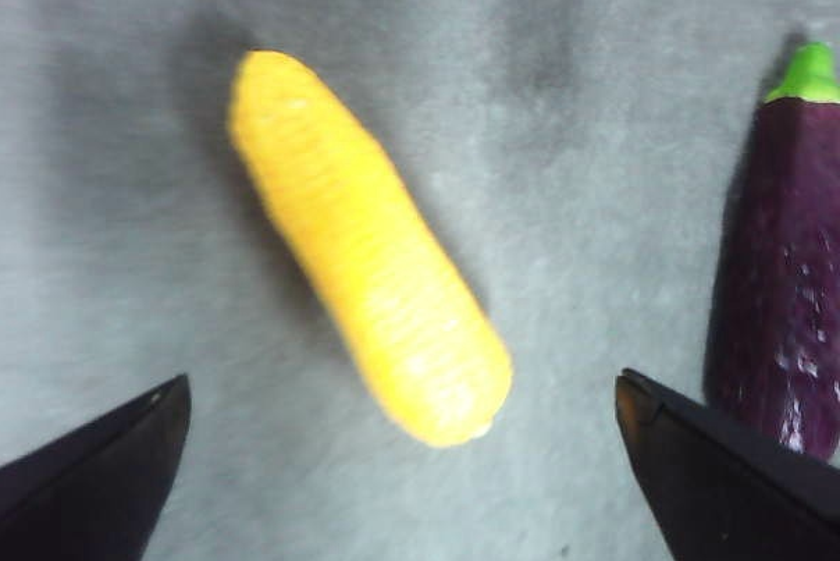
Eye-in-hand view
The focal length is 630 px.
Distance from the claw tips to the yellow vegetable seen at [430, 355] is estimated at 63 mm.
To be level with the eggplant, the gripper must still advance 93 mm.
The side-to-side move that centers the gripper on the eggplant is 135 mm to the right.
